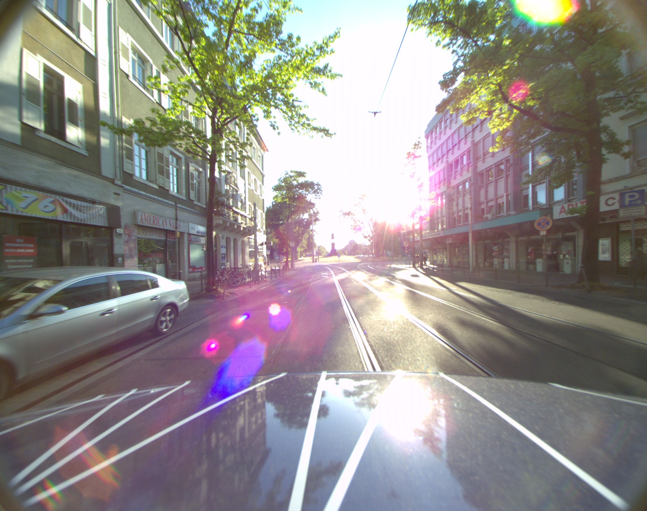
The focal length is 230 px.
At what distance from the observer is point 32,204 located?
6344 millimetres

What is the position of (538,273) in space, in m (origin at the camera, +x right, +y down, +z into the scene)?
(12.45, 0.92, 13.26)

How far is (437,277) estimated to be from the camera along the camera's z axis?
13.9 meters

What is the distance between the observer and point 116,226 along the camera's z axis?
8873mm

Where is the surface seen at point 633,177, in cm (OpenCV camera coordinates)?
(1450, -379, 1068)

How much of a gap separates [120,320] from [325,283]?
9.49 metres

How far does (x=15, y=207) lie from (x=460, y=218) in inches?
1216

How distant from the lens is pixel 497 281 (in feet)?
39.0

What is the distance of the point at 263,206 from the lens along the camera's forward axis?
31326mm

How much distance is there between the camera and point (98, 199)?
8.37 m

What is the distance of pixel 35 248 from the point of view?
260 inches

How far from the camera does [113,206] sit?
8966 millimetres

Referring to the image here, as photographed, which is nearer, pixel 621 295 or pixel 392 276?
pixel 621 295

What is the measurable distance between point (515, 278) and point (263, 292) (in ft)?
43.7

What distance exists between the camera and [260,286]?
1304 cm

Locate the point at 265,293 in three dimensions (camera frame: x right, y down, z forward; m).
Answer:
(-2.80, 1.69, 10.78)

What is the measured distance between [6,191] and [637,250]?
2398 cm

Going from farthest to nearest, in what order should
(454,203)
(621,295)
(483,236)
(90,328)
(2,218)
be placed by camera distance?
(454,203) > (483,236) > (621,295) > (2,218) > (90,328)

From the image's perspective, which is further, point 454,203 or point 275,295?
point 454,203

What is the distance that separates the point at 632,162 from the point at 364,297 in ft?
48.1

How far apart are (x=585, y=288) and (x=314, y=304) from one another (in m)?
10.3

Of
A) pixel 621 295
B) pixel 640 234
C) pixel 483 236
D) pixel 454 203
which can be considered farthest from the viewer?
pixel 454 203

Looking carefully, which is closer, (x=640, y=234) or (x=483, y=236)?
(x=640, y=234)
